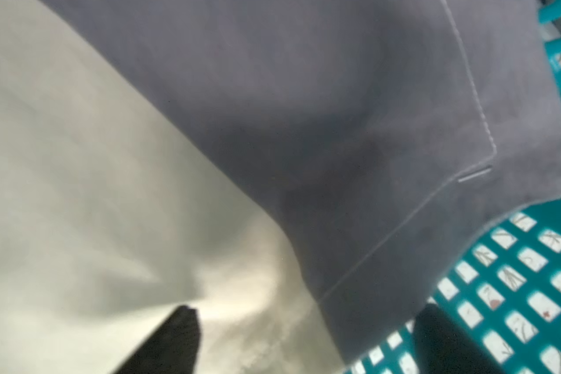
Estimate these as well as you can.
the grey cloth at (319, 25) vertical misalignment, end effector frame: 8 cm up
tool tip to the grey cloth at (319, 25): 8 cm
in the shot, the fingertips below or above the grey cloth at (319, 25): below
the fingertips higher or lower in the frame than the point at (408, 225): lower
